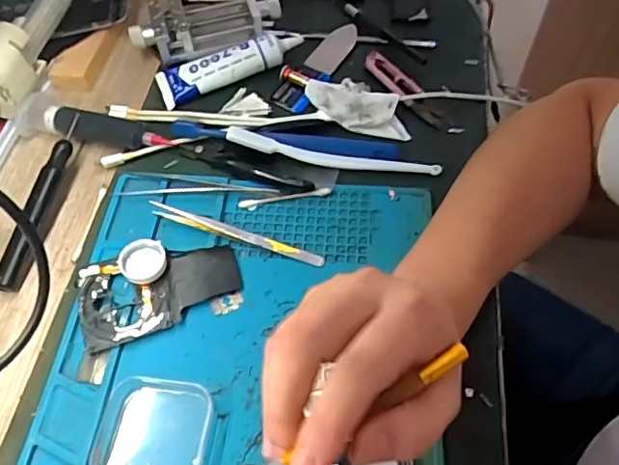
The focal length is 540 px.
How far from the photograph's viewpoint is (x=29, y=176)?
44.5 cm

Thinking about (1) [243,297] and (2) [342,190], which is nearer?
(1) [243,297]

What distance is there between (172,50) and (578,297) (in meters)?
0.637

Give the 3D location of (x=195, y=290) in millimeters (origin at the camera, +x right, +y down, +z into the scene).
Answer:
(-79, 40, 374)

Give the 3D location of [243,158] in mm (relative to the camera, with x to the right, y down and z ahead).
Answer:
(-53, -59, 431)

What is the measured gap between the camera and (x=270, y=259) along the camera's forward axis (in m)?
0.392

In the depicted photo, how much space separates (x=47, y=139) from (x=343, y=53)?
273mm

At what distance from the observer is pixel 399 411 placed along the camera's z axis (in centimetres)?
22.3

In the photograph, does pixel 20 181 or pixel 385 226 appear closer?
pixel 385 226

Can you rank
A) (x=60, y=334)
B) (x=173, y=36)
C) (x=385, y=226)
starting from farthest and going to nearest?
(x=173, y=36) → (x=385, y=226) → (x=60, y=334)

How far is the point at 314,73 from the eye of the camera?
0.484m

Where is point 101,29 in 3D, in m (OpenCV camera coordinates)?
(-0.197, -0.193, 0.513)

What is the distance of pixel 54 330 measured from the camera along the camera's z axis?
0.365 metres

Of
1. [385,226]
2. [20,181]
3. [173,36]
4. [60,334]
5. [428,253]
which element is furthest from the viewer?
[173,36]

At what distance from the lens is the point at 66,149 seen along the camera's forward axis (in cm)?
42.4

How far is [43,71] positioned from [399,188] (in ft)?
1.099

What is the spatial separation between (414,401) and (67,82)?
16.90 inches

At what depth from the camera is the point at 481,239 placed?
1.089ft

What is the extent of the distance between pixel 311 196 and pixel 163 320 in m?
0.143

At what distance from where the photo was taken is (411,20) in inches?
20.50

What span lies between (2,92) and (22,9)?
183 mm

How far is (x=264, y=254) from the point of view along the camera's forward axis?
393 mm

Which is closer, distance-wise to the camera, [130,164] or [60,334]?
[60,334]
